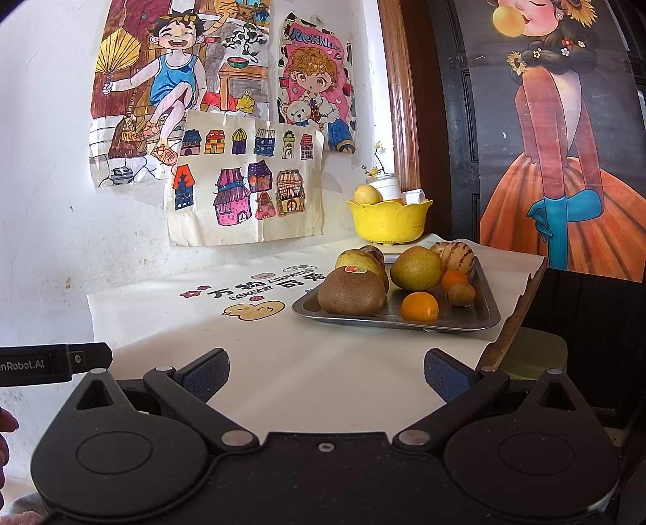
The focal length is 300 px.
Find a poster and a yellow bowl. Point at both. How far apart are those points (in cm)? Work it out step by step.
Poster: pixel (315, 61), depth: about 62.0 cm
Yellow bowl: pixel (389, 221), depth: about 64.6 cm
Offset in the image plane: about 45.5 cm
Depth offset = 64.6 - 62.0 = 2.6 cm
Distance = sqrt(offset in the image plane^2 + depth offset^2) = sqrt(45.5^2 + 2.6^2) = 45.6 cm
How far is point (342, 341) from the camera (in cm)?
25.1
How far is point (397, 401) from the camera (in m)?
0.170
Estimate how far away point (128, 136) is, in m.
0.391
